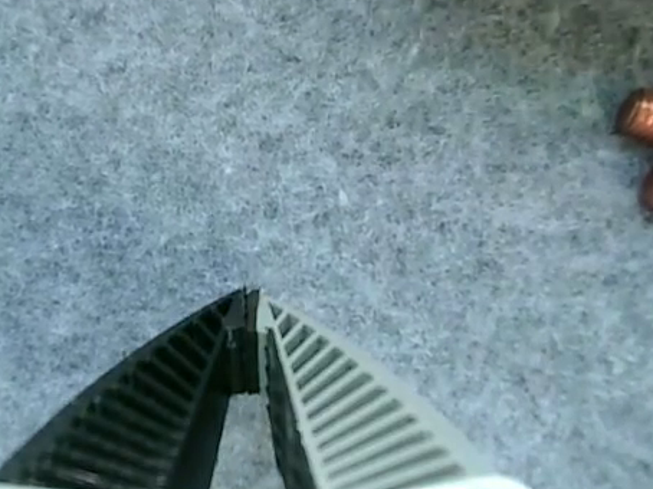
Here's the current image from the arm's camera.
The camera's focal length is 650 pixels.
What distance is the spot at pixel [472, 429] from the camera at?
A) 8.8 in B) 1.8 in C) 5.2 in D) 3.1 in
C
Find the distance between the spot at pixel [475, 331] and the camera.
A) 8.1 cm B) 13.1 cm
B
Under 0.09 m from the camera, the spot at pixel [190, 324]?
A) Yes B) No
B
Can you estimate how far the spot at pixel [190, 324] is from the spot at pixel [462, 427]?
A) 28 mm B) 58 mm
B
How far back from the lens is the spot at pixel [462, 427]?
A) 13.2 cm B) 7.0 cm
A
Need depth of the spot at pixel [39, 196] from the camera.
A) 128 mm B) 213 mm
A
